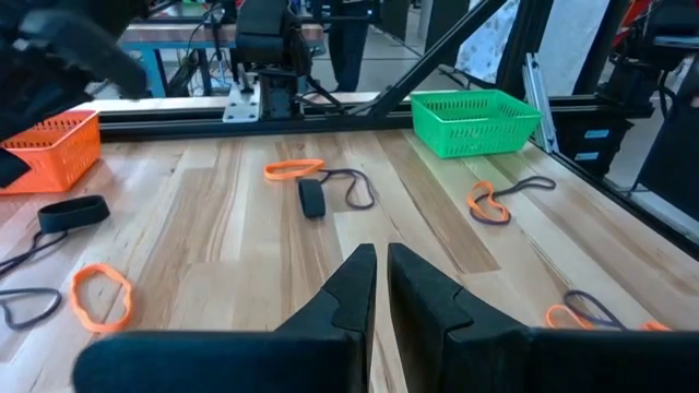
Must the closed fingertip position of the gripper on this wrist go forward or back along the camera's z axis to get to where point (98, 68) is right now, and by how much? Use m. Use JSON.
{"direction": "forward", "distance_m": 0.081}

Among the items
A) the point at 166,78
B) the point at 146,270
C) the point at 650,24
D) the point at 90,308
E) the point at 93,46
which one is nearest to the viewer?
the point at 93,46

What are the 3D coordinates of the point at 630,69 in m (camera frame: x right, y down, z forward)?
(0.470, -0.219, 0.589)

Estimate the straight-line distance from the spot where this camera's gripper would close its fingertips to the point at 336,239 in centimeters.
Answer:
22.1

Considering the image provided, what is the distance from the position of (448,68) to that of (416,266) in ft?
13.189

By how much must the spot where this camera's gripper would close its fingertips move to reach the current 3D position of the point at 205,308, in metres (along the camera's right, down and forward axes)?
(-0.117, 0.061, 0.149)

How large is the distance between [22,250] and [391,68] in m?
3.775

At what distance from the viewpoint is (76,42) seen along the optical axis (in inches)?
7.11

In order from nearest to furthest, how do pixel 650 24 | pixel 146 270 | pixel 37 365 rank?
pixel 37 365 → pixel 146 270 → pixel 650 24

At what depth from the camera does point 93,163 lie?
0.432m

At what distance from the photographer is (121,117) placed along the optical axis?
0.518 metres

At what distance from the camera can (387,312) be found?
0.856 ft

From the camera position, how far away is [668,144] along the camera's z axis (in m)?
1.850

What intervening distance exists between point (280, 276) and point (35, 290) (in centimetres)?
18.4

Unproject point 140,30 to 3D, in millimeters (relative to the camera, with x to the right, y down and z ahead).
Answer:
(-794, -637, 1315)

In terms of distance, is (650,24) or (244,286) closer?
(244,286)

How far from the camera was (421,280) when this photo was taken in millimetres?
79

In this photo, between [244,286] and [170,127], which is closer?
[244,286]

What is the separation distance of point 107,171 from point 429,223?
0.377 metres

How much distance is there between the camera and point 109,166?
0.429m

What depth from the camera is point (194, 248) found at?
0.313 meters

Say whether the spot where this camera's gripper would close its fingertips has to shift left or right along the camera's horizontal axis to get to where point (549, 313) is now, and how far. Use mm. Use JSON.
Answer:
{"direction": "right", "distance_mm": 138}

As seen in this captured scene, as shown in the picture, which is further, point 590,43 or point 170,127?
point 590,43

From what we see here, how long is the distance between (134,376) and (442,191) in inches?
15.30

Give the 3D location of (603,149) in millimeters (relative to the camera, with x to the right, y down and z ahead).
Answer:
(448, -90, 624)

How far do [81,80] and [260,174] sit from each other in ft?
0.685

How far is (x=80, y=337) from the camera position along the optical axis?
0.235 m
